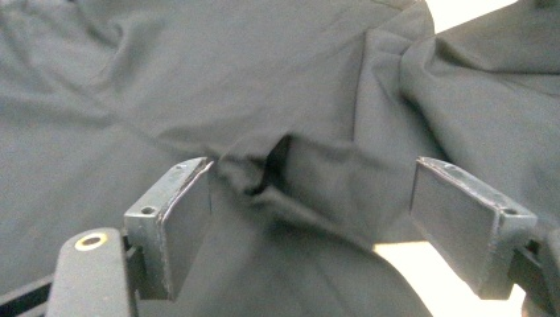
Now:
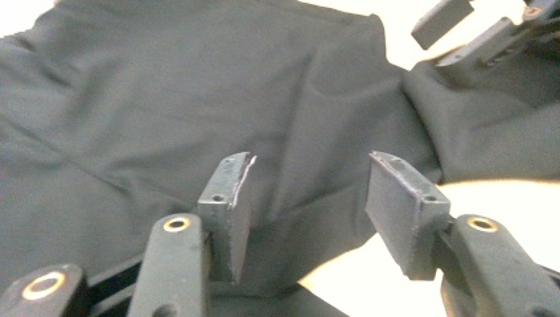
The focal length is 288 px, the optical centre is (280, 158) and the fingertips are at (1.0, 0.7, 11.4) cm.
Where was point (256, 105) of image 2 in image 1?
[306, 81]
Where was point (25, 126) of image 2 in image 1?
[70, 80]
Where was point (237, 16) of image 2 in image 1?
out of view
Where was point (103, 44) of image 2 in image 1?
[147, 4]
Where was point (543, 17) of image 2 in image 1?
out of view
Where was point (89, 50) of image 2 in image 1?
[132, 9]
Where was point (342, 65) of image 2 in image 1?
[394, 50]
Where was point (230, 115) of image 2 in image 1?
[279, 90]
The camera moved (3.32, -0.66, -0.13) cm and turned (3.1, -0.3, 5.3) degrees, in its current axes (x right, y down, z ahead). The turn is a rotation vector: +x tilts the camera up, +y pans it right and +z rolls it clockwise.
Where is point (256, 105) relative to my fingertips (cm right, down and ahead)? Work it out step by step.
Match in image 1: (306, 81)
Lens distortion: small
With the camera's turn undone = (306, 81) rotated by (-3.1, 0.3, -5.3) degrees = (301, 95)
Shift in x = 301 - 256 = 45 px
Pixels from centre = 301 - 280 = 21 px
Depth = (focal length · move right - pixels from centre · move ahead) / shift = (288 · 3.32 - 21 · (-0.13)) / 45 = (956.16 - (-2.73)) / 45 = 958.89 / 45 = 21.3 cm
Right of the camera = (x - centre x) · depth / focal length = (256 - 280) · 21.3 / 288 = -1.8 cm
Down from the camera = (y - centre y) · depth / focal length = (105 - 158) · 21.3 / 288 = -3.9 cm
From the fingertips = (right, down, depth) - fingertips = (-1.8, -3.9, 21.3) - (1.0, 0.7, 11.4) = (-2.8, -4.6, 9.9) cm
Would the fingertips close on that exact spot? no
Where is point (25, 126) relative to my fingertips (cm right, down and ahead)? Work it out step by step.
Match in image 1: (70, 80)
Lens distortion: small
With the camera's turn undone = (70, 80) rotated by (-3.1, 0.3, -5.3) degrees = (69, 116)
Shift in x = 69 - 25 = 44 px
Pixels from centre = 69 - 280 = -211 px
Depth = (focal length · move right - pixels from centre · move ahead) / shift = (288 · 3.32 - (-211) · (-0.13)) / 44 = (956.16 - 27.43) / 44 = 928.73 / 44 = 21.1 cm
Right of the camera ≈ -18.9 cm
Down from the camera ≈ -2.4 cm
From the fingertips = (right, down, depth) - fingertips = (-18.9, -2.4, 21.1) - (1.0, 0.7, 11.4) = (-19.9, -3.1, 9.7) cm
Would the fingertips close on that exact spot? no
